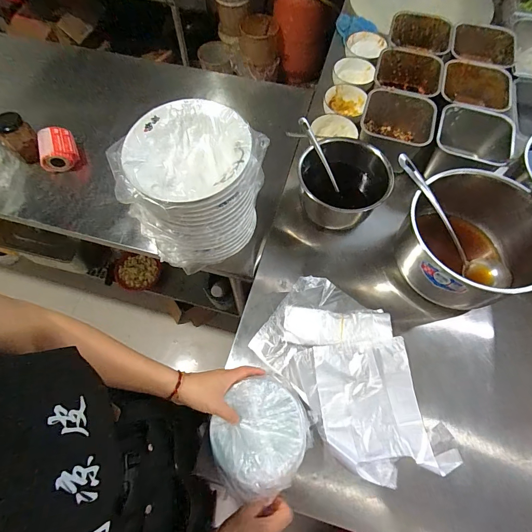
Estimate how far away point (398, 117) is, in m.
0.715
